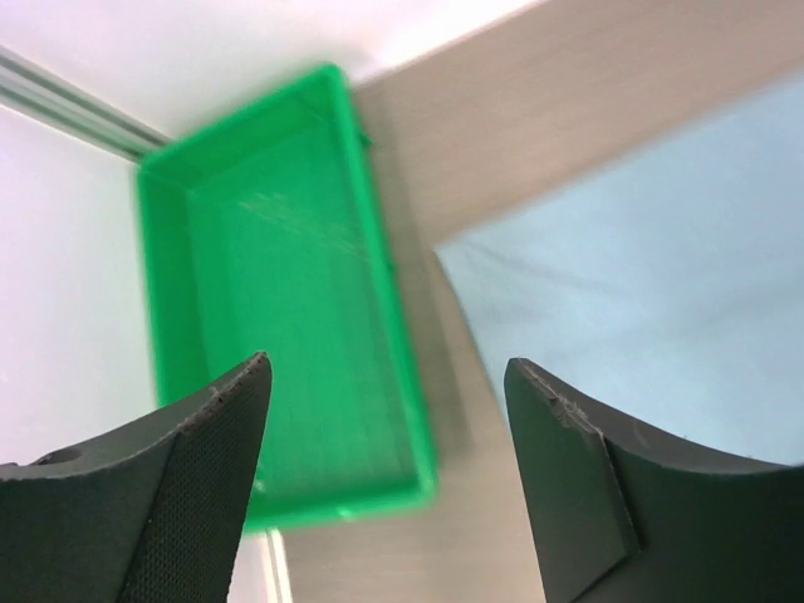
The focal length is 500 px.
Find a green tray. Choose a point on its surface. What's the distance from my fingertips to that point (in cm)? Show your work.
Where the fingertips would meet: at (392, 364), depth ≈ 14.9 cm
Green tray: at (266, 245), depth ≈ 49.6 cm
Forward = object depth - fingertip depth = 49.6 - 14.9 = 34.7 cm
Right of the fingertips ≈ -13.4 cm
Down from the fingertips ≈ -7.7 cm
Straight-line distance = sqrt(forward^2 + right^2 + down^2) = sqrt(34.7^2 + (-13.4)^2 + (-7.7)^2) = 38.0 cm
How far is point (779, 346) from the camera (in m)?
0.32
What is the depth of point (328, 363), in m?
0.45
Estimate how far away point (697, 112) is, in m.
0.36
